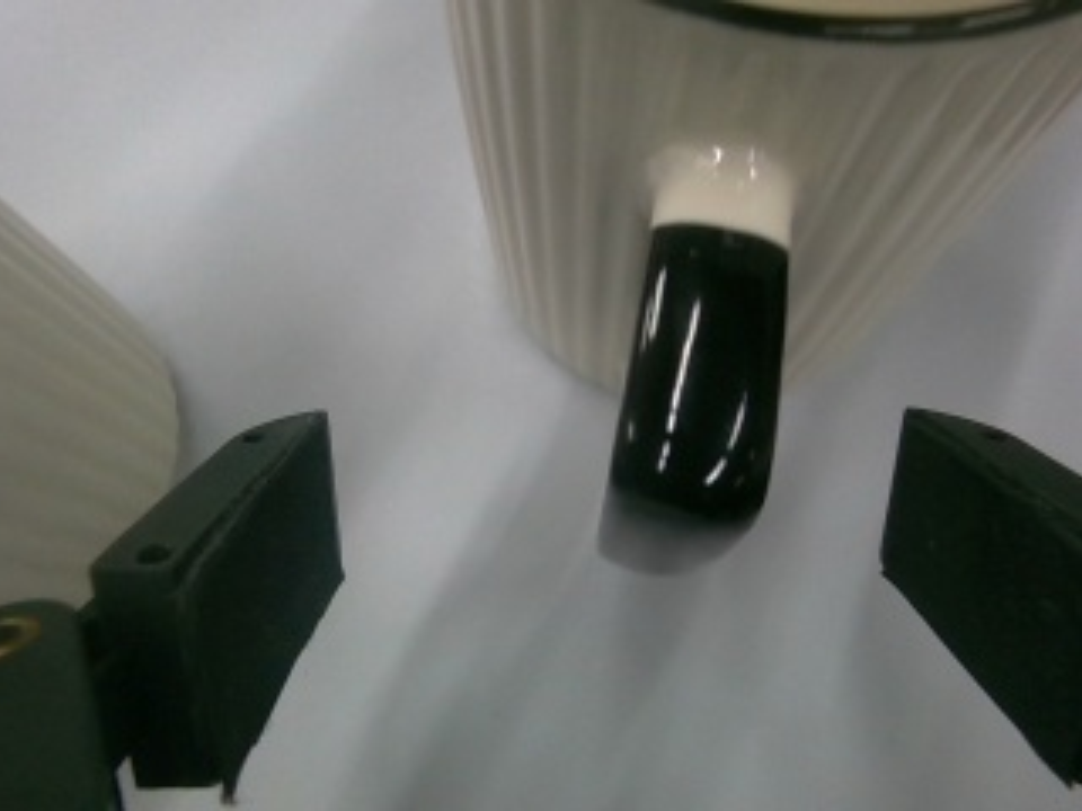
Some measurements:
Input: The mug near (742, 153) doesn't move. Which direction in the frame, up or down, does the black handle have to travel to reach it?
Output: Up.
Input: Is the black handle more than 0.024 meters wide from edge to edge? Write 1 for yes and 0 for no.
Output: 0
